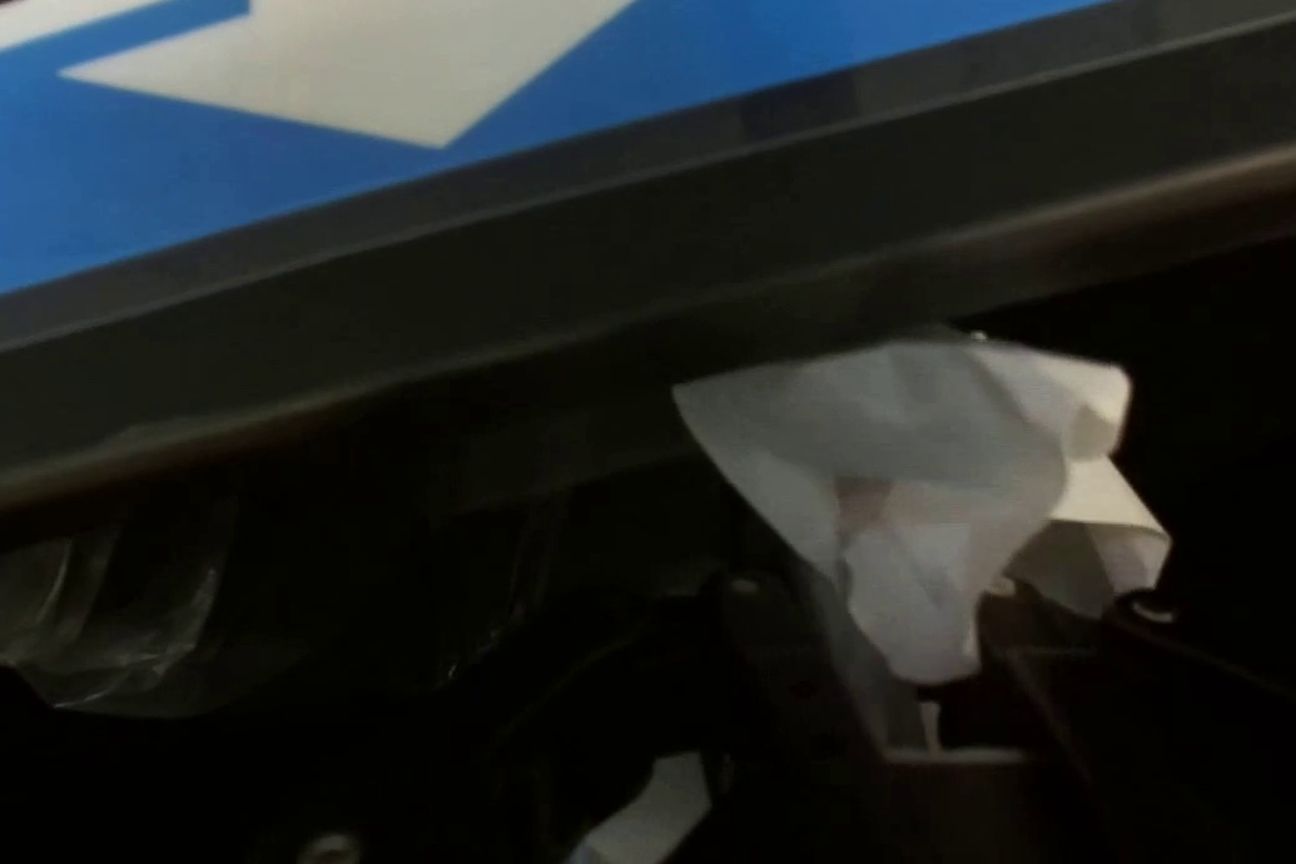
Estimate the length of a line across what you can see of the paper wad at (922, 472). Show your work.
Physical size ≈ 4.4 cm
Endpoints: (889, 342), (973, 673)
Apparent size = √((973 − 889)² + (673 − 342)²) = 341 px
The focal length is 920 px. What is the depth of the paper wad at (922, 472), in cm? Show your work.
Distance = focal length × physical size / apparent size = 920 × 4.4 / 341 = 11.9 cm
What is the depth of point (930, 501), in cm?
11.7
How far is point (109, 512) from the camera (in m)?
0.11
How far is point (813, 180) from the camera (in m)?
0.10
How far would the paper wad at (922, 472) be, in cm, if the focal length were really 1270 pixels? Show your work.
Distance = focal length × physical size / apparent size = 1270 × 4.4 / 341 = 16.4 cm
